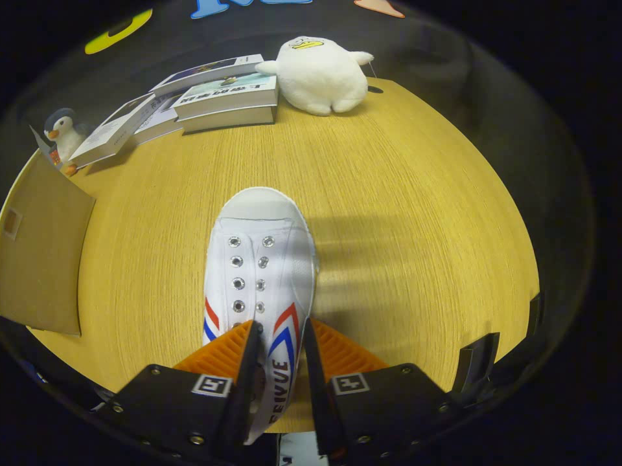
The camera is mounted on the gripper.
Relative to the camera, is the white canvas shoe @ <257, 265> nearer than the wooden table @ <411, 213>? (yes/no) yes
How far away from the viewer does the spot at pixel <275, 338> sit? 12.1 cm
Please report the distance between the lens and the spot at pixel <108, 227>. 21.0 cm
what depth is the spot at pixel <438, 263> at 20.1 cm
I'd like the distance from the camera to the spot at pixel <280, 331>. 12.4 cm
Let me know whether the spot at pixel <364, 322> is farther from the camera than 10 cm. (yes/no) yes
